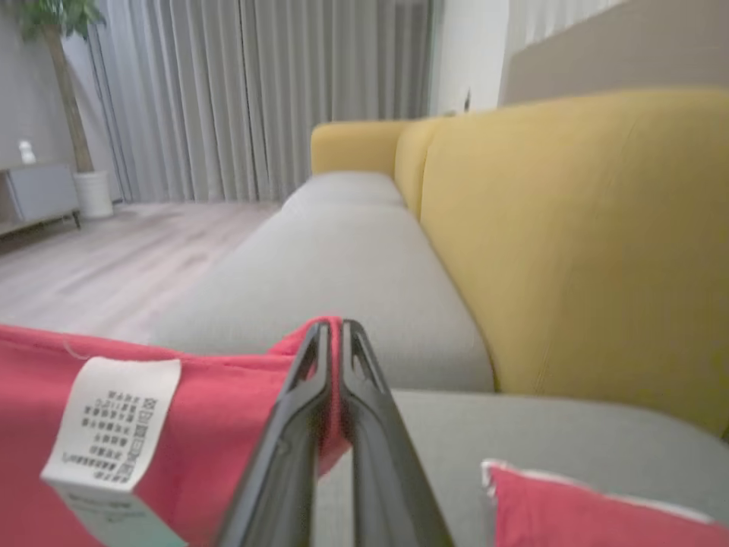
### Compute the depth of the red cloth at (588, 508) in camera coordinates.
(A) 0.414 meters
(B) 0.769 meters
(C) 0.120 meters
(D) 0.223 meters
D

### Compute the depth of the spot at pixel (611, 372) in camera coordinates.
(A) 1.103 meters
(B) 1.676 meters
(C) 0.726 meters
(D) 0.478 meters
D

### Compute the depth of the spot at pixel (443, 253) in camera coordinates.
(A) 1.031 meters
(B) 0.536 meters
A

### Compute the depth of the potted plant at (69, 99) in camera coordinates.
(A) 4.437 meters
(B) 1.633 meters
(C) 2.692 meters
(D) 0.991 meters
C

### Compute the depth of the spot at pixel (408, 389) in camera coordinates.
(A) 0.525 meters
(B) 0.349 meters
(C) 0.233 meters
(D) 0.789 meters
A

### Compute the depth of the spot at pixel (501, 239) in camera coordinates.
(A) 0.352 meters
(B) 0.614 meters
B

